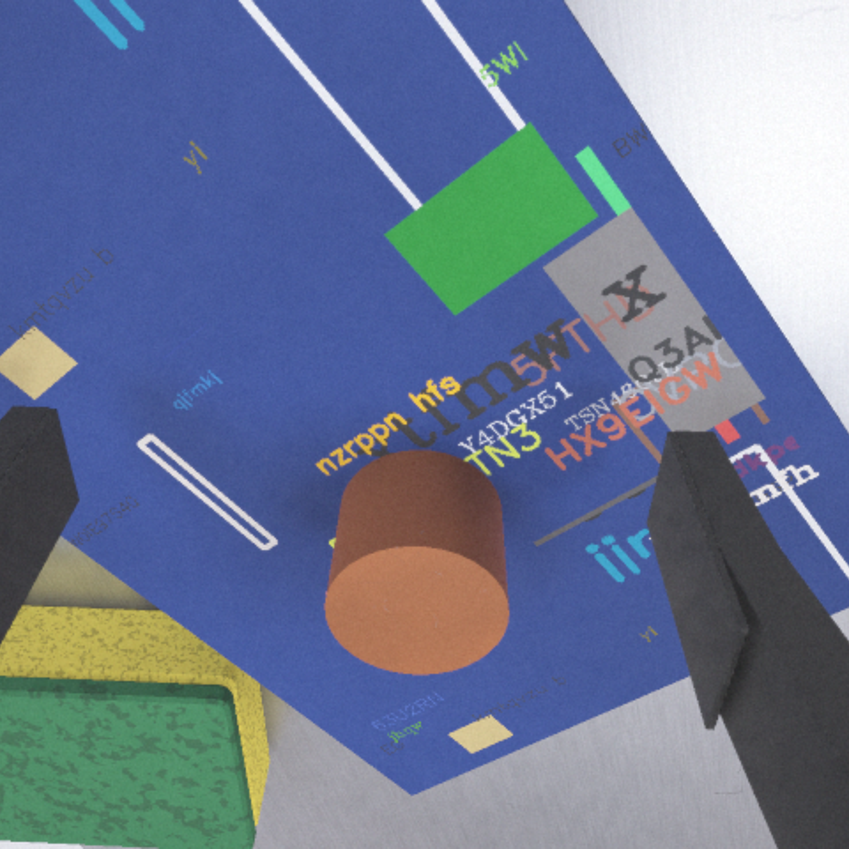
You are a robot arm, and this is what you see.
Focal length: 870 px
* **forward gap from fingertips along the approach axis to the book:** 0.8 in
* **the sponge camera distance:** 8.8 in
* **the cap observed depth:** 5.6 in
